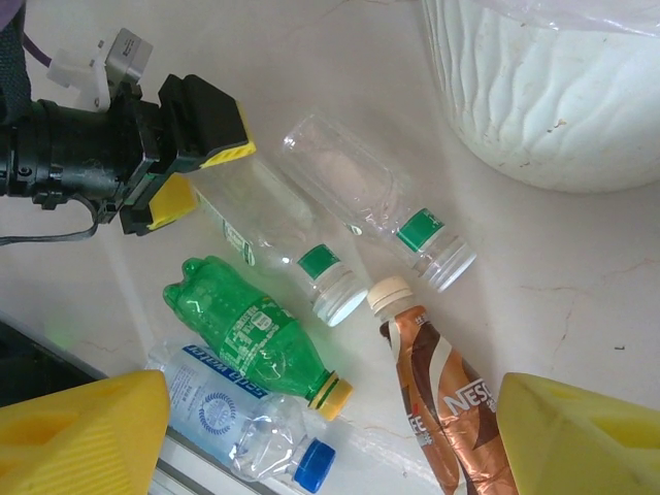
Pretend the robot grabs the blue-labelled bottle seen at <222, 413> and brings it to the brown bottle seen at <443, 397>. Does the gripper carry it left or right in the frame?
=> right
The brown bottle seen at <443, 397>: which way does the green bottle seen at <248, 330> have to move to get there, right or left?
=> right
Answer down or up: on screen, which way is the blue-labelled bottle seen at <222, 413> from the green bottle seen at <248, 330>?
=> down
